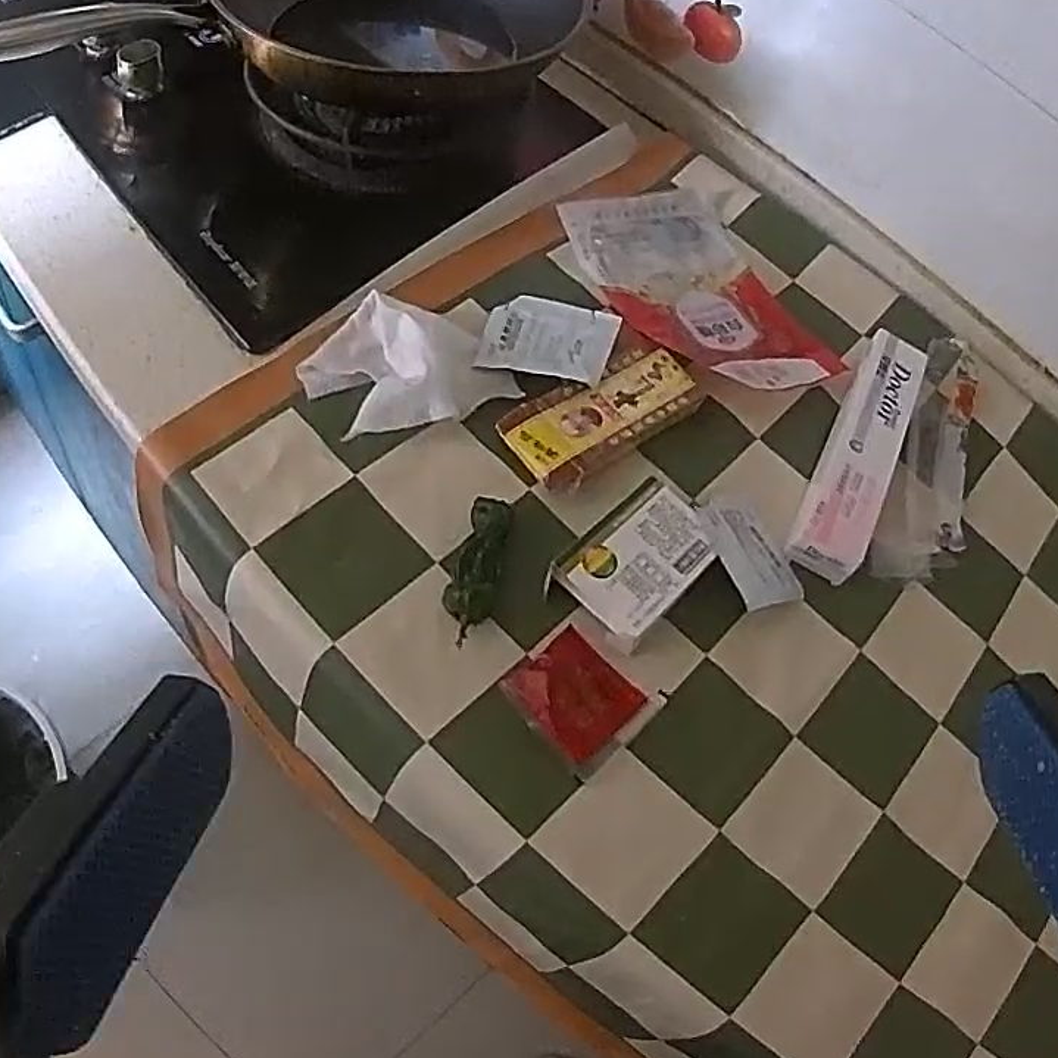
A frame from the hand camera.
Operator: To centre the green-and-cream checked counter cloth at (743, 785) in the photo, should the camera be panned right or left?
Robot: right
Operator: If one arm comes in from the left edge of the photo and another from the right, which arm is farther from the green-and-cream checked counter cloth at (743, 785), right or left?
Robot: left
